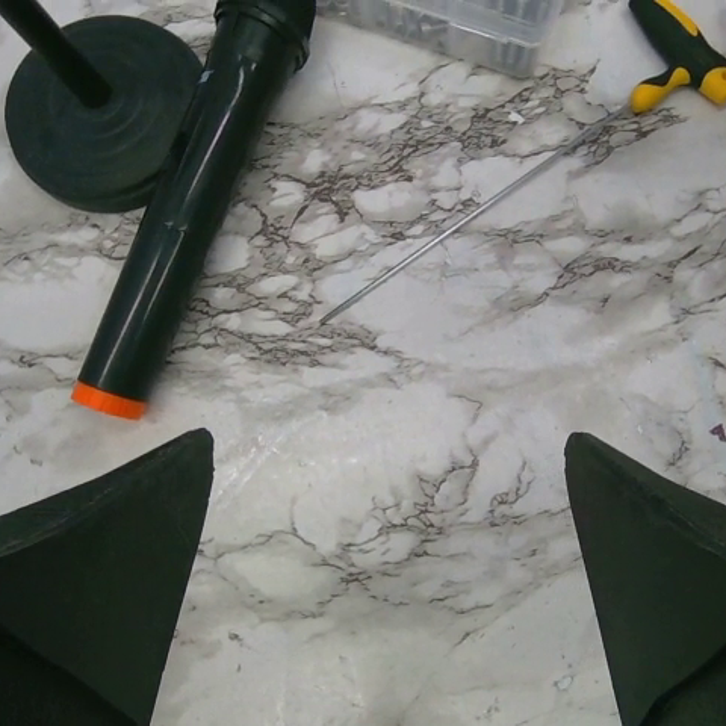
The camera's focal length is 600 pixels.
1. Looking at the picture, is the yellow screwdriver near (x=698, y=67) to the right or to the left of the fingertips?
Right
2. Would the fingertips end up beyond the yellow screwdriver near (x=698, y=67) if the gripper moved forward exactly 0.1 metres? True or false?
False
